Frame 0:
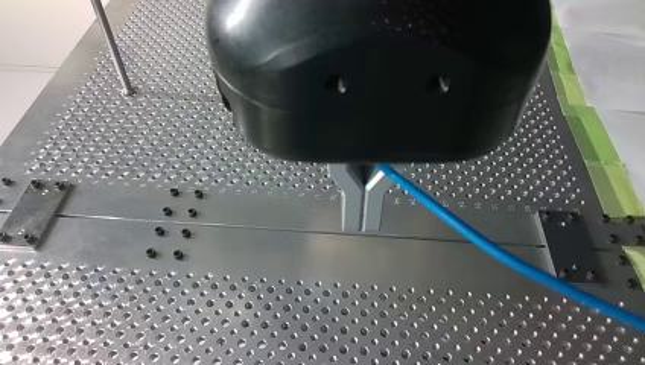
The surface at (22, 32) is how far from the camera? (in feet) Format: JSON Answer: {"result_ft": 5.6}
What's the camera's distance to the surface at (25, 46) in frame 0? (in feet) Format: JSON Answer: {"result_ft": 5.7}
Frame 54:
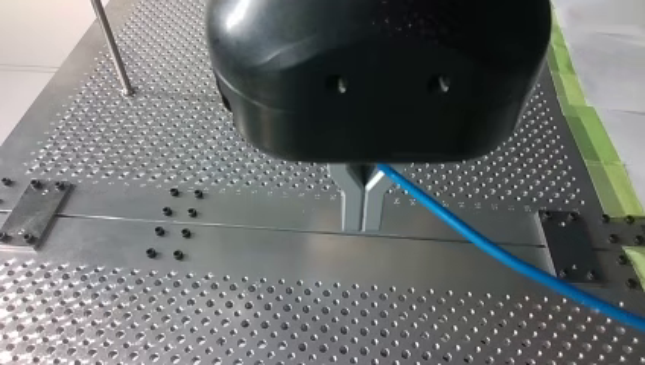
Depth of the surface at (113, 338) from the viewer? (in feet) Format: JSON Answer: {"result_ft": 1.5}
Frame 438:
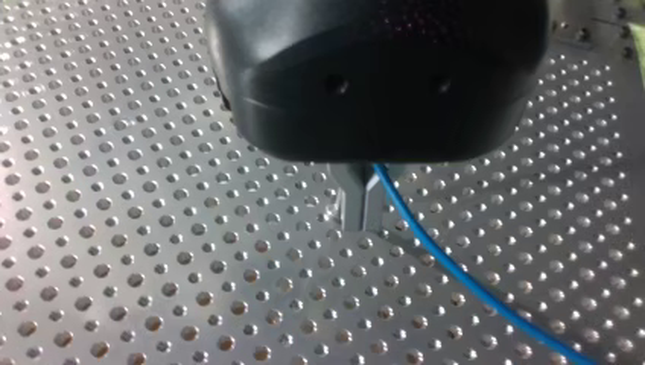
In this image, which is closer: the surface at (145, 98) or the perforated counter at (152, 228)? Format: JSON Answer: {"result": "perforated counter at (152, 228)"}
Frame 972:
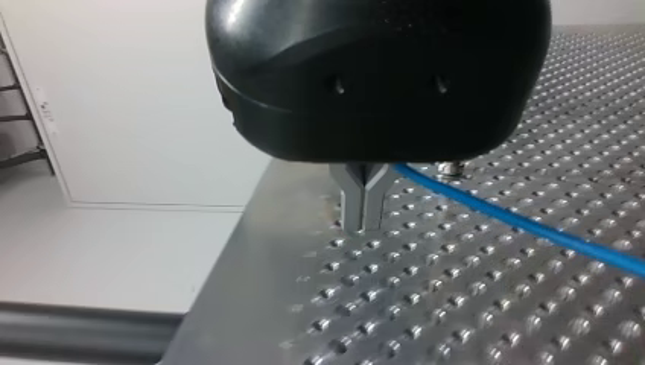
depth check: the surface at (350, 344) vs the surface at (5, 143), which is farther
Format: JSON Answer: {"result": "surface at (5, 143)"}
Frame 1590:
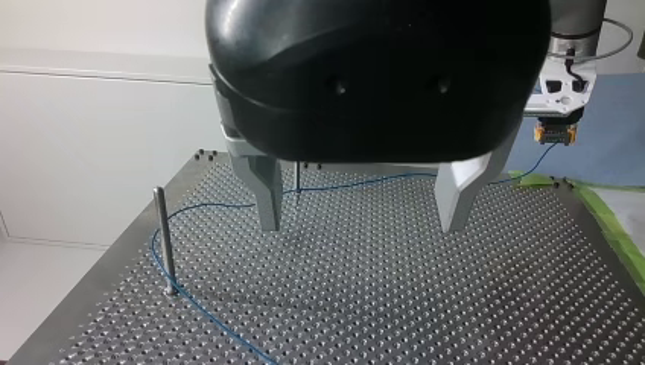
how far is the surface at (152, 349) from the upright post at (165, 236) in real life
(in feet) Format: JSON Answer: {"result_ft": 0.4}
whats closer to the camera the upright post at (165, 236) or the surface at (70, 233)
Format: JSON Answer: {"result": "upright post at (165, 236)"}
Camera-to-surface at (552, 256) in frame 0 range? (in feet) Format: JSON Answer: {"result_ft": 1.7}
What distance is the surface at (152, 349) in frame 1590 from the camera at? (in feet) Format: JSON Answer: {"result_ft": 1.8}
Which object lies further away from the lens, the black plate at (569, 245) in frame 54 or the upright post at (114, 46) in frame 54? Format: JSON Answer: {"result": "upright post"}
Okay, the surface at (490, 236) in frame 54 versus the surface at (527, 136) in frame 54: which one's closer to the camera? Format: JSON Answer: {"result": "surface at (490, 236) in frame 54"}
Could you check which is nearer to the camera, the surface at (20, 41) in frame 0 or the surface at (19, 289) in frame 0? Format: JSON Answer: {"result": "surface at (19, 289) in frame 0"}
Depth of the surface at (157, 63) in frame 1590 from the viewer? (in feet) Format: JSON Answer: {"result_ft": 5.1}
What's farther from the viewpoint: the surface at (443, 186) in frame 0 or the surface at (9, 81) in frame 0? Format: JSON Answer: {"result": "surface at (9, 81) in frame 0"}
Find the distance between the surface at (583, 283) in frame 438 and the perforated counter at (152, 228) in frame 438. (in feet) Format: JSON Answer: {"result_ft": 0.9}
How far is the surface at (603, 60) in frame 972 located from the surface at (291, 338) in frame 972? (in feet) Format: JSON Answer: {"result_ft": 1.7}
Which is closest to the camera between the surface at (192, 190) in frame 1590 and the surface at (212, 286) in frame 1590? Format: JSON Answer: {"result": "surface at (212, 286) in frame 1590"}
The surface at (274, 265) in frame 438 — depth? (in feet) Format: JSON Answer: {"result_ft": 0.9}
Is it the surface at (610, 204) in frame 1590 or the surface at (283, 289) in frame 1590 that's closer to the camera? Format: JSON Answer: {"result": "surface at (283, 289) in frame 1590"}
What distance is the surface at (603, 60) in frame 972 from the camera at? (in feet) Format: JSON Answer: {"result_ft": 1.8}
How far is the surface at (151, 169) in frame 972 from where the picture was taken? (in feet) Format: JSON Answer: {"result_ft": 4.8}
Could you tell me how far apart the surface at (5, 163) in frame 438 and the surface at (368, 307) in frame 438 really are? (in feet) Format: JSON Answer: {"result_ft": 0.8}
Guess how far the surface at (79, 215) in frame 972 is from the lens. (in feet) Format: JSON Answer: {"result_ft": 5.0}
